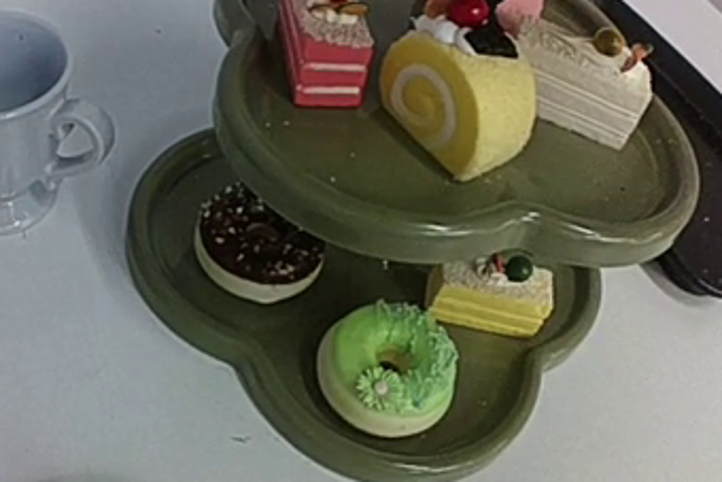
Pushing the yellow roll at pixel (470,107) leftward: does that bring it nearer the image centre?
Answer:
Yes
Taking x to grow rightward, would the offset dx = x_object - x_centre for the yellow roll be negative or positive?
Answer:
Positive
